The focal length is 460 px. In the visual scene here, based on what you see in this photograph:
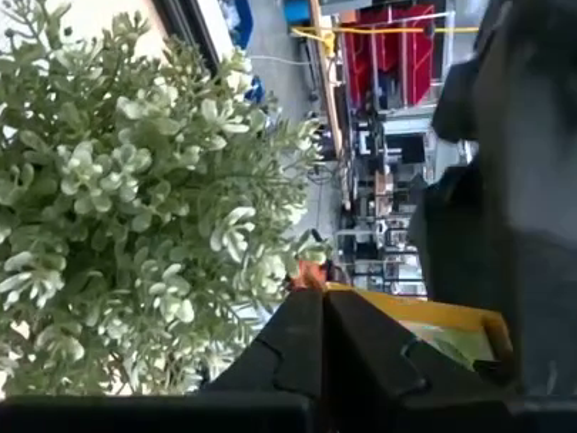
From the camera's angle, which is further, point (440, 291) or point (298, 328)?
point (440, 291)

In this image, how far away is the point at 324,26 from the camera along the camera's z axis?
2166 mm

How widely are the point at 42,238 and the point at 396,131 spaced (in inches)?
204.47

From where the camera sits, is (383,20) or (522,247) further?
(383,20)

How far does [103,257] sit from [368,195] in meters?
5.236

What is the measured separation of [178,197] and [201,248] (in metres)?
0.021

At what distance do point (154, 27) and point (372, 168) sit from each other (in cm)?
483.6

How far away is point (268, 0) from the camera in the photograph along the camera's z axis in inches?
137.58

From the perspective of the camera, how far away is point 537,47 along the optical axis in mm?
92

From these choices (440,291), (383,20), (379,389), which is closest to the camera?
(379,389)

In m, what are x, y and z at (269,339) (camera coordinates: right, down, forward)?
(-0.003, 0.020, 0.074)

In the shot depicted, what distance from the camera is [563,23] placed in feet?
0.291

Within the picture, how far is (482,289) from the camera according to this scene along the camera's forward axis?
5.78 inches

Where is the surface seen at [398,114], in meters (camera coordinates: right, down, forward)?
(1.183, -1.101, 5.046)

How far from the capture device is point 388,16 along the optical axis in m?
4.272

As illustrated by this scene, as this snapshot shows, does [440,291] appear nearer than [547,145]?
No

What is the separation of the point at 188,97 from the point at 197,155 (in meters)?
0.030

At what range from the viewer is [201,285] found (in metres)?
0.173

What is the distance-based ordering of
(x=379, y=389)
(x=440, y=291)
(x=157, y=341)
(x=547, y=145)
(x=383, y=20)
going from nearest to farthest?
(x=379, y=389) < (x=547, y=145) < (x=440, y=291) < (x=157, y=341) < (x=383, y=20)

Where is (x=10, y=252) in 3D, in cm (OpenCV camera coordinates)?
(-9.1, 1.2, 14.8)

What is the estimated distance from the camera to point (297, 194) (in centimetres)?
21.0

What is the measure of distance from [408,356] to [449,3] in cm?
486.9

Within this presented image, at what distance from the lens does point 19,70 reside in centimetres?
16.7
